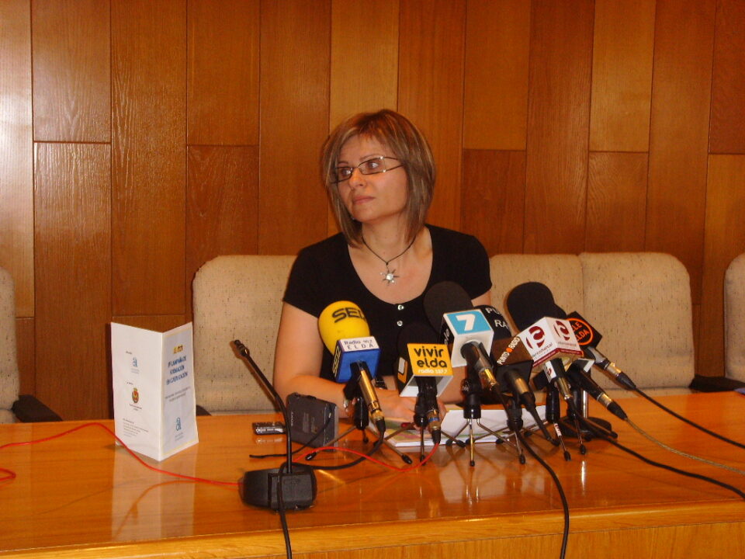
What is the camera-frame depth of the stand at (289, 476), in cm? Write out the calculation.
Edge pixels: (240, 341), (250, 506)
Real size parallel to the image plane ≈ 24.9 cm
Apparent size = √((250 - 240)² + (506 - 341)²) = 165 px
Focal length ≈ 1290 px
Depth = focal length × real size / apparent size = 1290 × 24.9 / 165 = 194.7 cm
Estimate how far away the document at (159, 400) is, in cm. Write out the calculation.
Edge pixels: (152, 330), (157, 461)
Real size parallel to the image plane ≈ 21.6 cm
Apparent size = √((157 - 152)² + (461 - 330)²) = 131 px
Depth = focal length × real size / apparent size = 1290 × 21.6 / 131 = 212.7 cm
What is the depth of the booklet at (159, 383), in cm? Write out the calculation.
Edge pixels: (151, 329), (156, 461)
Real size parallel to the image plane ≈ 21.7 cm
Apparent size = √((156 - 151)² + (461 - 329)²) = 132 px
Depth = focal length × real size / apparent size = 1290 × 21.7 / 132 = 212.1 cm
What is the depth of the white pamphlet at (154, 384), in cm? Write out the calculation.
Edge pixels: (151, 330), (159, 461)
Real size parallel to the image plane ≈ 21.8 cm
Apparent size = √((159 - 151)² + (461 - 330)²) = 131 px
Depth = focal length × real size / apparent size = 1290 × 21.8 / 131 = 214.7 cm
